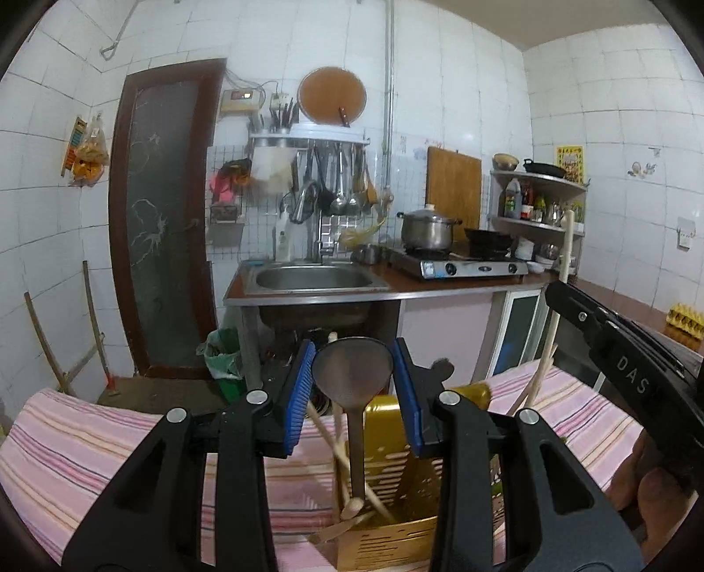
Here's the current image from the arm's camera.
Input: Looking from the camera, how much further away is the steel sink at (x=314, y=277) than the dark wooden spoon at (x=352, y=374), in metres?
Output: around 0.989 m
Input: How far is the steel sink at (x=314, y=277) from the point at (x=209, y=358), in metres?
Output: around 0.590 m
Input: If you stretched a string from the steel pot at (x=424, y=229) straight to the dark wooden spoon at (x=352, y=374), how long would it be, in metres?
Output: around 1.098 m
